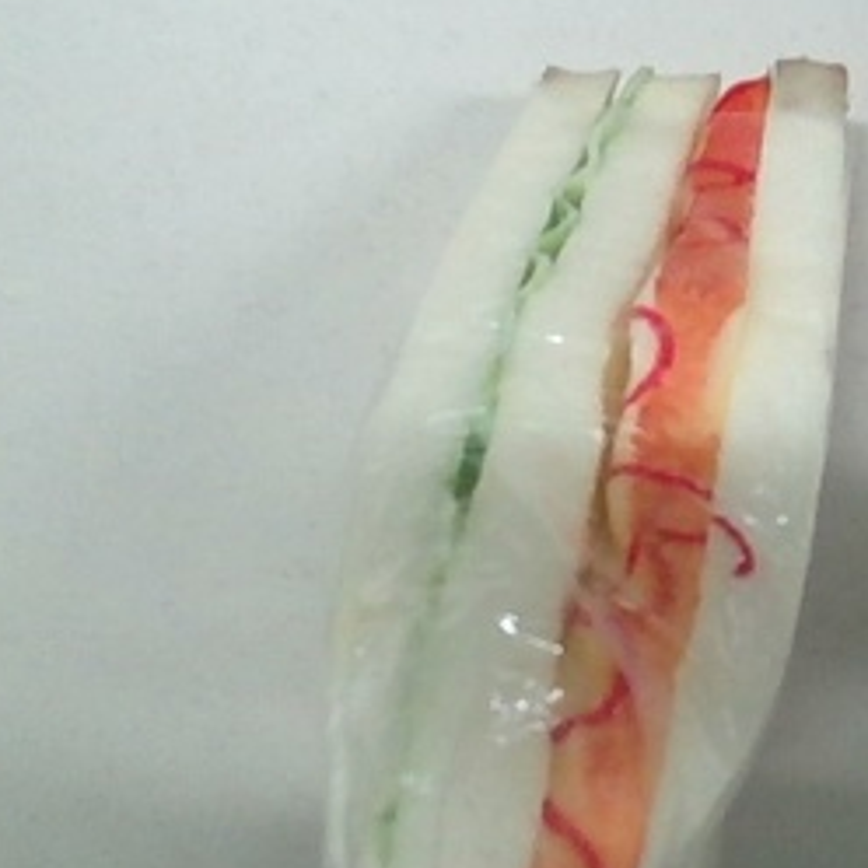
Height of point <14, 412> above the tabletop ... 0.0 in.
